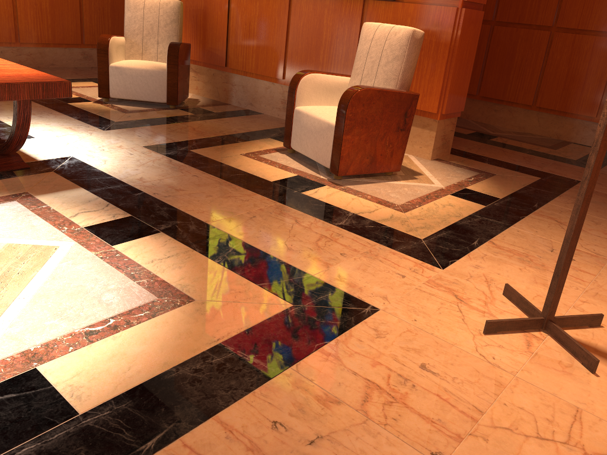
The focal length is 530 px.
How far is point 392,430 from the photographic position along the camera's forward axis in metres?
1.37

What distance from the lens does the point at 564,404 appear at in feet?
5.04

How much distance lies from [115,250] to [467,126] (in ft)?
14.7

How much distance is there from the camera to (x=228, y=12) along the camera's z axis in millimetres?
5212

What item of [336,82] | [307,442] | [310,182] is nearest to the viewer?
[307,442]

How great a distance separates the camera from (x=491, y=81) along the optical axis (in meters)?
5.80

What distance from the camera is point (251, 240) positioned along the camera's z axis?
2376mm

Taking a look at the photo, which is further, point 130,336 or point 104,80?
point 104,80

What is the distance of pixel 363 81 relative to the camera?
365cm

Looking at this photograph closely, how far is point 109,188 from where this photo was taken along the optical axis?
9.22 feet

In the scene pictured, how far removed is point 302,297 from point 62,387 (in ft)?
2.82

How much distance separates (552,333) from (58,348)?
163cm

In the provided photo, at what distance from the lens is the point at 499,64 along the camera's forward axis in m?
5.70

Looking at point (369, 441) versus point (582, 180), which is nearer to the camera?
point (369, 441)

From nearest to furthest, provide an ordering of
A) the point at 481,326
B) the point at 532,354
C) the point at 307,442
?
the point at 307,442, the point at 532,354, the point at 481,326

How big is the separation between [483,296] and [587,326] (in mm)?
377

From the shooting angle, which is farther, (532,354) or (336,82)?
(336,82)

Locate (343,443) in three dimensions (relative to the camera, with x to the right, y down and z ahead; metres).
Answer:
(0.10, 0.59, 1.31)

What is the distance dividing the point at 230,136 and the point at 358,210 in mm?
1652

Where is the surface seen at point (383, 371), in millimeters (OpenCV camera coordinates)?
(242, 502, 1593)

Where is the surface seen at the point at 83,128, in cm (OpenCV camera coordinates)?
(-165, -59, 394)

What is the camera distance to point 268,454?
1257 mm

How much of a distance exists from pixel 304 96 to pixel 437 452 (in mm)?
2769
